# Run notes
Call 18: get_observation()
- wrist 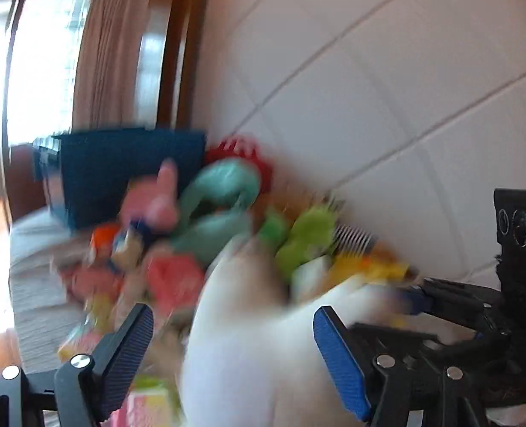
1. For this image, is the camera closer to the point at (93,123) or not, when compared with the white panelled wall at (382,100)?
no
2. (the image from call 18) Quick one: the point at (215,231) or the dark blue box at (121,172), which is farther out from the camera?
the dark blue box at (121,172)
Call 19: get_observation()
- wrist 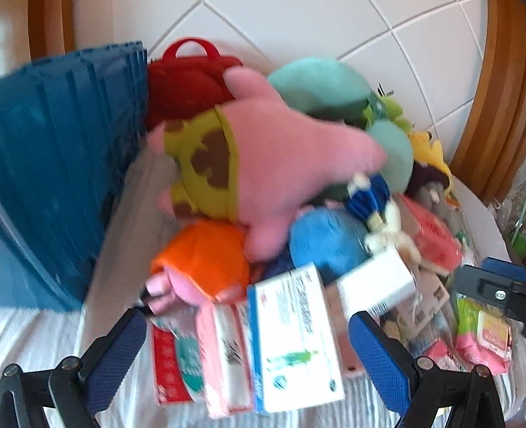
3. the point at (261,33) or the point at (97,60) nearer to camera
the point at (97,60)
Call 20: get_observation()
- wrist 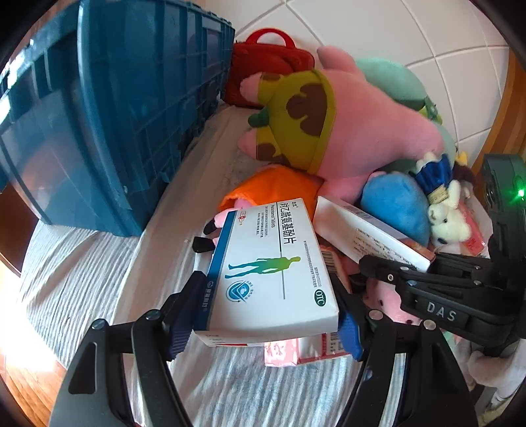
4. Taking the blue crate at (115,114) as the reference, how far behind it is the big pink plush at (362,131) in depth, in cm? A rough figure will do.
about 8 cm
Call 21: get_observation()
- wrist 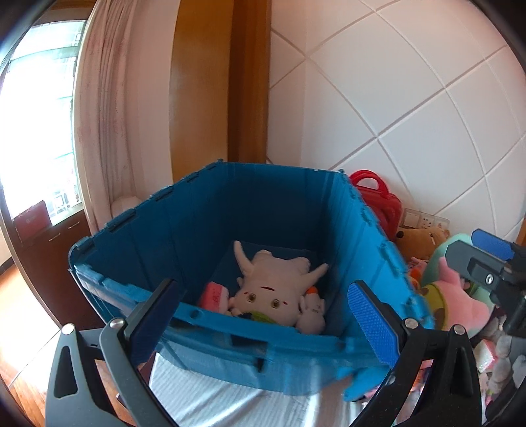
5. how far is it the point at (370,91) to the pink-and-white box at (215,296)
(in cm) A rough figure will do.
about 84 cm
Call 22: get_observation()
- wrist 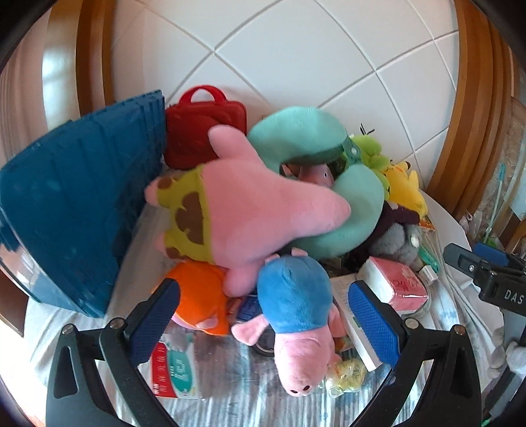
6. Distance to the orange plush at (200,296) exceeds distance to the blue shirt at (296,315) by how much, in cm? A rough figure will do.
about 5 cm
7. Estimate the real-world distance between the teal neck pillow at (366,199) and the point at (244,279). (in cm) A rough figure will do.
about 22 cm
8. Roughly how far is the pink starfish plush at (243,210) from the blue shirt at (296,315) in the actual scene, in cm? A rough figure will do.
about 13 cm
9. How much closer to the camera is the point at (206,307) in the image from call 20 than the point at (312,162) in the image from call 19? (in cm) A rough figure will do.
15 cm
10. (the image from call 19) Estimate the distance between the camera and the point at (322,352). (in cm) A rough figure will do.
about 15 cm
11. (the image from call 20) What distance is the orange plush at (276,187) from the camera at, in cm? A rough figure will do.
about 22 cm
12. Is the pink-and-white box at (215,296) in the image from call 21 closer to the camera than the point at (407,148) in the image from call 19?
no
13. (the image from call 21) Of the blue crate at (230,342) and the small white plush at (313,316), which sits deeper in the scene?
the small white plush
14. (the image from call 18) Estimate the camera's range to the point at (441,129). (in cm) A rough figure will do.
about 60 cm
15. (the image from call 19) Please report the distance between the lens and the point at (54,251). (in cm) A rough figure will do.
about 16 cm
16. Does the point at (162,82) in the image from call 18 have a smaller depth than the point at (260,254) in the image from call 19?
no
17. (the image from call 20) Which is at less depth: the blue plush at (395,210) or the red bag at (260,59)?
the blue plush
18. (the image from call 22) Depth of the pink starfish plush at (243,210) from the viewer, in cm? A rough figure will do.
about 23 cm
